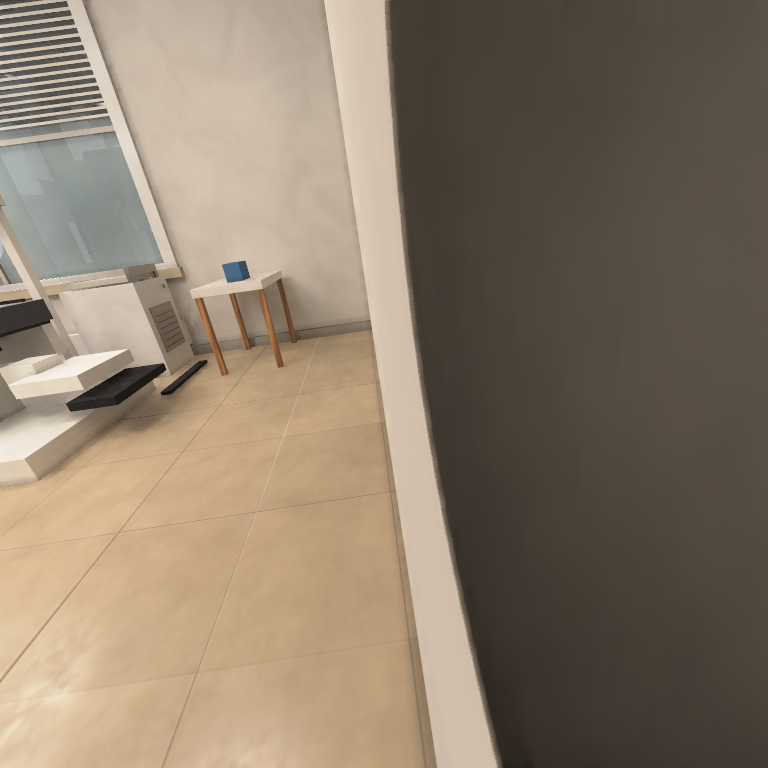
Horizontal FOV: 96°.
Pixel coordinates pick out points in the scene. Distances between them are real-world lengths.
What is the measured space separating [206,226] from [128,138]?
74.8 cm

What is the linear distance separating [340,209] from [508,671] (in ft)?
10.380

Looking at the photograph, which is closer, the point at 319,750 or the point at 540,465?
the point at 540,465

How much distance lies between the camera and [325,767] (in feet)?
2.051

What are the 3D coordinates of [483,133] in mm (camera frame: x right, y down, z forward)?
(73, -184, 252)

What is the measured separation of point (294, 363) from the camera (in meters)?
2.713

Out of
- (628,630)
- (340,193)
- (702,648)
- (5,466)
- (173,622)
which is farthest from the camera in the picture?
(340,193)

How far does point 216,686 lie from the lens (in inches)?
30.08

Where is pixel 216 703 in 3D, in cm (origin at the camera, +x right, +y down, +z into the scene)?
(-36.0, 68.7, 73.5)

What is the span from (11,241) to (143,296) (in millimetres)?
749

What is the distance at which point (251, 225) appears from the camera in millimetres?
2931

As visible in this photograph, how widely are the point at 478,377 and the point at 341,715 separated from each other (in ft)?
2.547

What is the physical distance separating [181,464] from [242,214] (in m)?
2.239

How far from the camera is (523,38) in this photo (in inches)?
7.17

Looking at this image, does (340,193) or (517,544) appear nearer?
(517,544)

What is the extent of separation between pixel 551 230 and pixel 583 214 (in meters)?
0.028

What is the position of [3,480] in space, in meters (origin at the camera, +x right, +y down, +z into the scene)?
(-1.793, 0.455, 1.612)

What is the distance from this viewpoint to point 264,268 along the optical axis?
3.078m

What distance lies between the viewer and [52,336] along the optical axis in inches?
89.98

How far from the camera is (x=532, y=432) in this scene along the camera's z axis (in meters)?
0.243

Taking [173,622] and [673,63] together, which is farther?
[173,622]

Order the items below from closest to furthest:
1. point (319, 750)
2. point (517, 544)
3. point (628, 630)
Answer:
point (628, 630), point (517, 544), point (319, 750)

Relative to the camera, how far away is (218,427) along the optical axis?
1.889 metres
